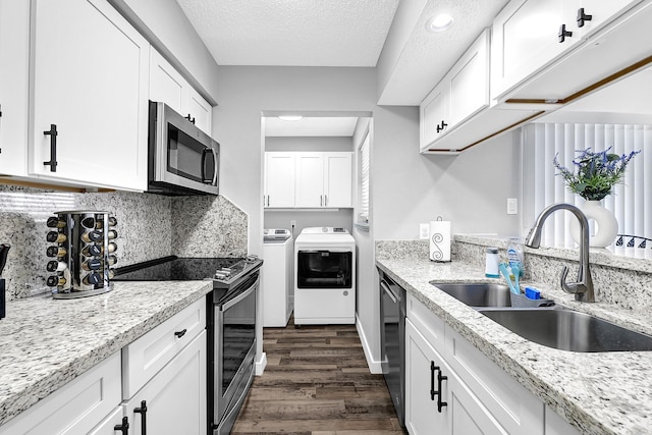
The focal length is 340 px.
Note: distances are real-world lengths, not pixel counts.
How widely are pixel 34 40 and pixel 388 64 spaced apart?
66.7 inches

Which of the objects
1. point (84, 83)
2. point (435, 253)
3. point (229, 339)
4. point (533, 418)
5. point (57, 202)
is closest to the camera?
point (533, 418)

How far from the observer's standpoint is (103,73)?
4.07 feet

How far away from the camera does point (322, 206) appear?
431 centimetres

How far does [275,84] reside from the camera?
8.30 ft

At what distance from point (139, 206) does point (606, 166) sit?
2.41 meters

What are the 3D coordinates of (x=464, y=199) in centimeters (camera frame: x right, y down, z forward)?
(104, -14, 253)

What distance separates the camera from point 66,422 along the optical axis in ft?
2.35

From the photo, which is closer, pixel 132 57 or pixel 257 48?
pixel 132 57

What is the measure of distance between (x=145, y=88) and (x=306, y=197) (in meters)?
2.84

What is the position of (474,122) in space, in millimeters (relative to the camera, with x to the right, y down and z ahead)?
(765, -489, 1729)

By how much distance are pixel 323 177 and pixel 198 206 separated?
6.79 ft

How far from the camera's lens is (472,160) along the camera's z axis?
254 centimetres

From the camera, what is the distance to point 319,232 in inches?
170

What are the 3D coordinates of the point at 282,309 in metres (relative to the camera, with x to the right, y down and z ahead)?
(-0.46, 0.97, 3.55)

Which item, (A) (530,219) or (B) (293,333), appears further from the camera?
(B) (293,333)

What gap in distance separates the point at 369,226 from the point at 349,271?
927 millimetres

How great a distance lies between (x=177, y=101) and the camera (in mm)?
1907

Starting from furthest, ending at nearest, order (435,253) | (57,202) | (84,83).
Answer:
(435,253), (57,202), (84,83)

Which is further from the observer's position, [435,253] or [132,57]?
[435,253]

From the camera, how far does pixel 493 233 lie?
254 cm

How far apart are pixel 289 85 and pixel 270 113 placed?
0.26 meters

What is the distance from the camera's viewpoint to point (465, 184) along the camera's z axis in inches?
99.8
